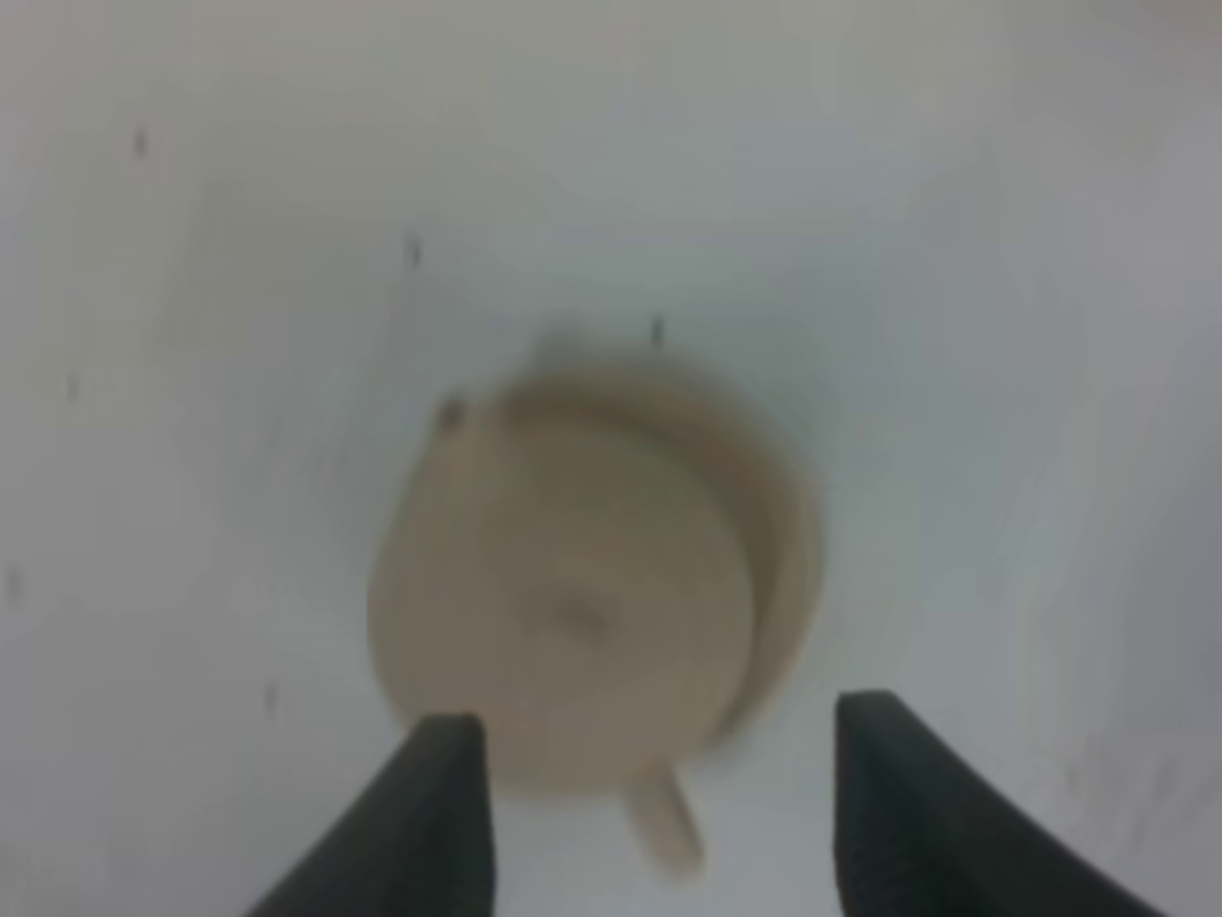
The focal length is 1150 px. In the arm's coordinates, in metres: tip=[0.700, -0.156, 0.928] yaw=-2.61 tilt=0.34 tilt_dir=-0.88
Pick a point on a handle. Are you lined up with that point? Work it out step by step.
Handle: pixel (659, 812)
Going straight down, the gripper lands at: (661, 546)
Gap right in the image ≈ -0.001 m
Gap up in the image ≈ -0.071 m
Image right, in the arm's axes = (cos(yaw), sin(yaw)) = (cos(-2.61), sin(-2.61)) = (-0.862, -0.507)
Image up, in the arm's axes = (-sin(yaw), cos(yaw)) = (0.507, -0.862)
Move = gap right × image right + gap up × image up = -0.001 × (-0.862, -0.507) + (-0.071) × (0.507, -0.862) = (-0.035, 0.062) m
Target = tip + move = (0.700, -0.156) + (-0.035, 0.062) = (0.665, -0.094) m
Distance to move = √((-0.035)² + 0.062²) = 0.071 m
Lined up (within 0.02 m)? 0.071 ≥ 0.02, so no
